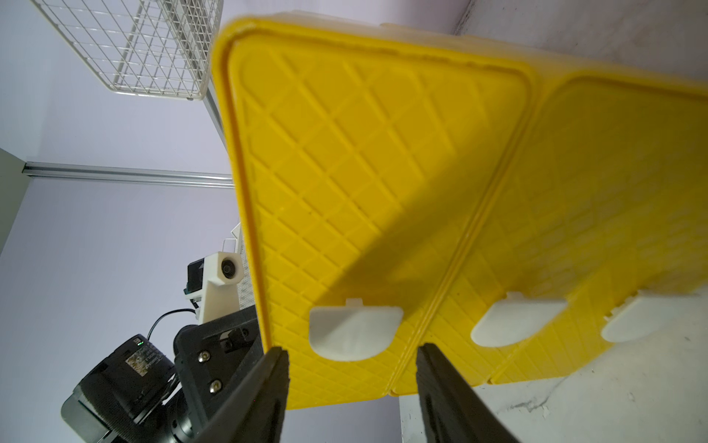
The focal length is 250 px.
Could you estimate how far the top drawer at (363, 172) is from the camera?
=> Estimated at 6 cm.
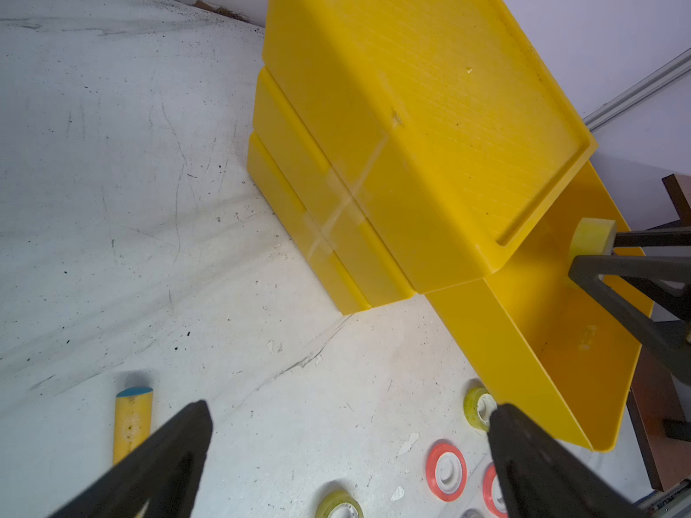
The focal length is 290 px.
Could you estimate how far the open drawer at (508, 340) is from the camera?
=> Estimated at 18 cm.
